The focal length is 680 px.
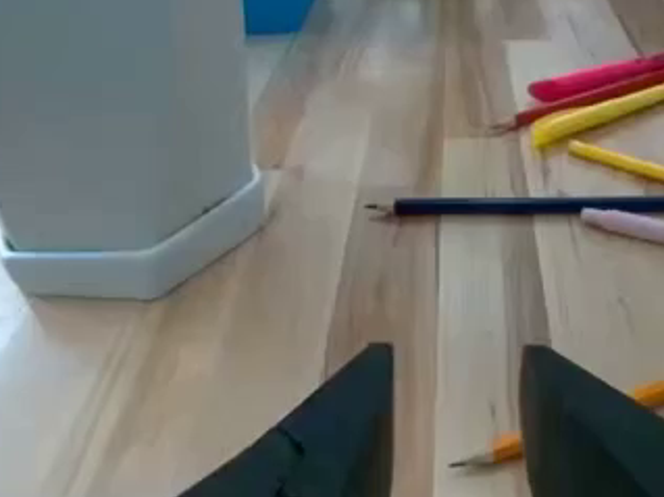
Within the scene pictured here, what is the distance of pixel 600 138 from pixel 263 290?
21.2 centimetres

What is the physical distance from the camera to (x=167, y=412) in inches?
10.05

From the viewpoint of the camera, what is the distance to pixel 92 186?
278 millimetres

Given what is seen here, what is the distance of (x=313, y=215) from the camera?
1.129ft

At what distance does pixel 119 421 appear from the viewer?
0.255 meters

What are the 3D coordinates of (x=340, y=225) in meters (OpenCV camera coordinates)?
(0.005, -0.011, 0.334)

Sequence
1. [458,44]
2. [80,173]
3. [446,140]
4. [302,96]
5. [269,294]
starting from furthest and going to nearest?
[458,44] → [302,96] → [446,140] → [269,294] → [80,173]

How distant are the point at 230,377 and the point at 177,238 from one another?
7.0 cm

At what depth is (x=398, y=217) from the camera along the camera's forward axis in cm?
33.4

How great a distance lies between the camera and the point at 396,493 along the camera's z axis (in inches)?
8.46

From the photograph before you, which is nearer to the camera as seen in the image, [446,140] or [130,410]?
[130,410]

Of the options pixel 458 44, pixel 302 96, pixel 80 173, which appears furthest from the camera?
pixel 458 44

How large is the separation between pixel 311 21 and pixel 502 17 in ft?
0.514

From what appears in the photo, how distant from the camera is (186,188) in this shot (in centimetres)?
29.6

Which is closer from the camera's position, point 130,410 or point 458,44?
point 130,410

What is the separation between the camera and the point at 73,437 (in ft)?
0.825

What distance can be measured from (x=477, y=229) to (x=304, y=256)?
83 mm

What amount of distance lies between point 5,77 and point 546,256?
22.4 cm

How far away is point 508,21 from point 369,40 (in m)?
0.112

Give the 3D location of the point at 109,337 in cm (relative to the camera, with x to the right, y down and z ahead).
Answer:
(-9.2, 3.7, 29.1)

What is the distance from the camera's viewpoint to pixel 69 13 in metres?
0.235

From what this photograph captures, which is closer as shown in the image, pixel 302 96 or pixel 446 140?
pixel 446 140

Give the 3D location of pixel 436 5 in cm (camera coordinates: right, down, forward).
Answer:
(8.9, -20.6, 56.8)
